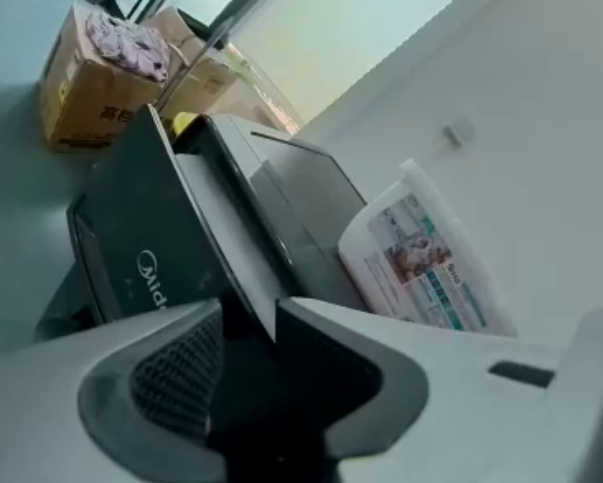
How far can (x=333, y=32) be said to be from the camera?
39.88 inches

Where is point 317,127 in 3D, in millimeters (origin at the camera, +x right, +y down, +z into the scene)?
(72, -424, 885)

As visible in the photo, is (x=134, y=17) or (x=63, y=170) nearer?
(x=63, y=170)

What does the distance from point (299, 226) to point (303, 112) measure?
3.941 feet

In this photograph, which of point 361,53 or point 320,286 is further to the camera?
point 361,53

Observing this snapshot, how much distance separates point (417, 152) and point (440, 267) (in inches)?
31.27

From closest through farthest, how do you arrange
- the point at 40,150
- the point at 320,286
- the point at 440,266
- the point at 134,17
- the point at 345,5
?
the point at 320,286
the point at 440,266
the point at 40,150
the point at 345,5
the point at 134,17

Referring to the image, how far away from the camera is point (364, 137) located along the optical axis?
0.864 metres

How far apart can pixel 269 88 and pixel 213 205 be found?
1340 mm

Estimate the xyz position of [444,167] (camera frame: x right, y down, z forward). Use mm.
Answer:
(512, -236, 830)

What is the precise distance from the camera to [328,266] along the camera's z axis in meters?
0.192

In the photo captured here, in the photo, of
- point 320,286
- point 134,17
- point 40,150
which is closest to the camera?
point 320,286

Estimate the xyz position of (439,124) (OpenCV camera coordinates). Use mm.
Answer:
(501, -379, 788)

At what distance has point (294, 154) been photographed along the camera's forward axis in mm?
262

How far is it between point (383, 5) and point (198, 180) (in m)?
1.454

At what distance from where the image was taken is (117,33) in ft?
1.772

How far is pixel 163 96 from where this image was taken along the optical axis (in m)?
0.630

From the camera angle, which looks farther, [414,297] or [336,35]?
[336,35]

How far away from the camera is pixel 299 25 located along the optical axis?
1.040 metres

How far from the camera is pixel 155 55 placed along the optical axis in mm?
692

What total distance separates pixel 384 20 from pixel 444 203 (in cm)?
132.5

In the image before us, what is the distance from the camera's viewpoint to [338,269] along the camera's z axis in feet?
0.684

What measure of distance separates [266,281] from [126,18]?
8.213 feet
